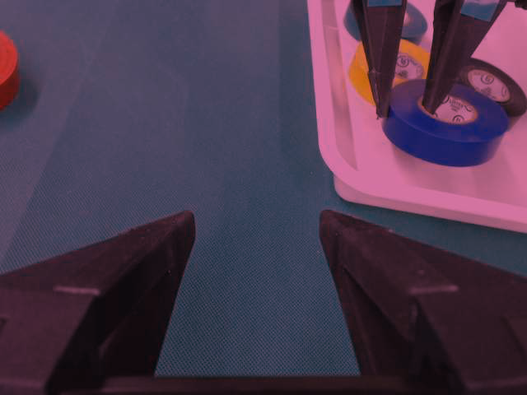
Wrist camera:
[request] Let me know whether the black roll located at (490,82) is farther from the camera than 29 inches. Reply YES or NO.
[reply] NO
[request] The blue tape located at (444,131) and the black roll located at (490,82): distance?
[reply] approximately 4.2 inches
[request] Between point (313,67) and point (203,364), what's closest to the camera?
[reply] point (203,364)
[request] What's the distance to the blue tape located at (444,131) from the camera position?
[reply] approximately 12.1 inches
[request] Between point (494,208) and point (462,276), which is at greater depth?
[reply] point (494,208)
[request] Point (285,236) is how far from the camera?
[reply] approximately 11.4 inches
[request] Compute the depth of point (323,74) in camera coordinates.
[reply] approximately 12.9 inches
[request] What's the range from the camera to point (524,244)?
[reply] approximately 12.3 inches
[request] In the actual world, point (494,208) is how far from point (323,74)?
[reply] approximately 5.0 inches
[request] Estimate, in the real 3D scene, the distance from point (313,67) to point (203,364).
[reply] approximately 7.8 inches
